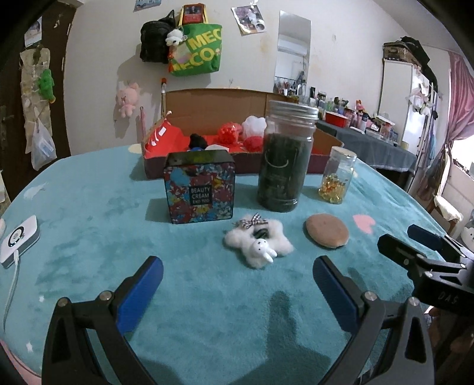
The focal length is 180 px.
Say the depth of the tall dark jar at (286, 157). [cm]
About 18 cm
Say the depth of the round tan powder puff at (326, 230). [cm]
About 18 cm
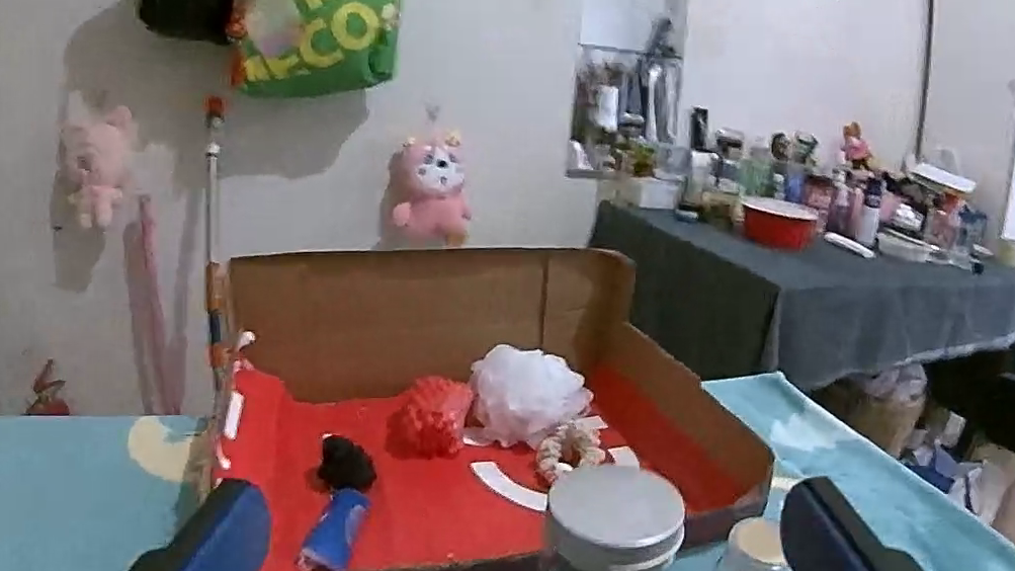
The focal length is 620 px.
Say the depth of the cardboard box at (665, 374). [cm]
About 51 cm
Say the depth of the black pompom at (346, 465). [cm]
About 41 cm
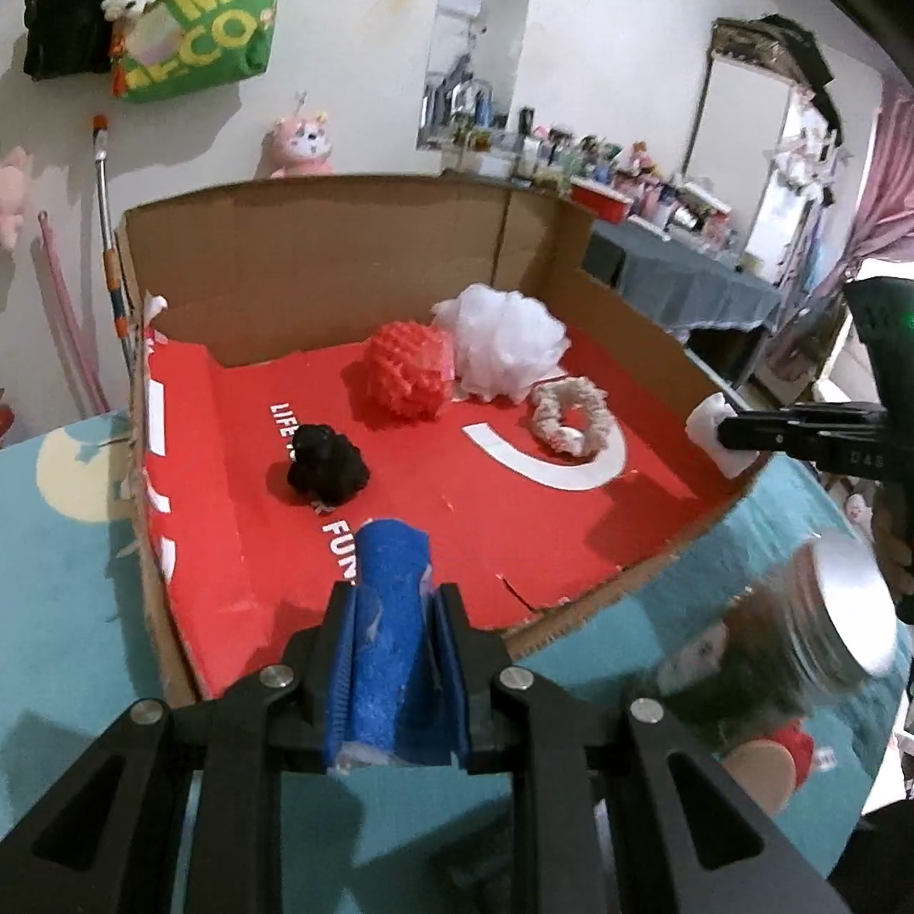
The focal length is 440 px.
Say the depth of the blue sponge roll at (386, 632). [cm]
About 11 cm
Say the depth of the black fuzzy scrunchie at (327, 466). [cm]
About 21 cm
